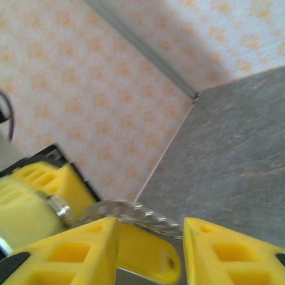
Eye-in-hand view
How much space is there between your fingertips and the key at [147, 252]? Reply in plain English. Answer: 40 mm in a straight line.
